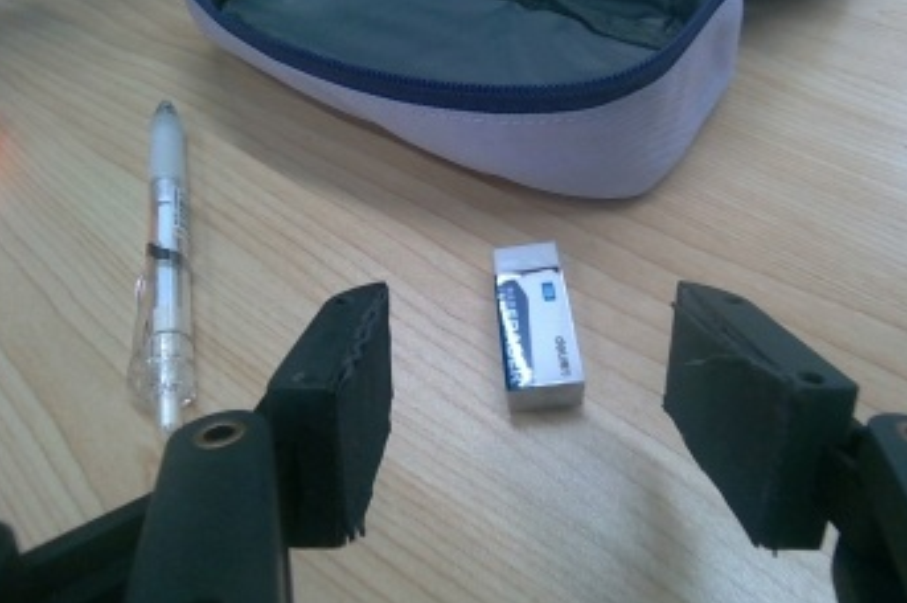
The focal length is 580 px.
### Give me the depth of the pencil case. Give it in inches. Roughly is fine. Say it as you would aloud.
Six inches.

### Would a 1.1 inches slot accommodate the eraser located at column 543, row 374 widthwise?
Yes.

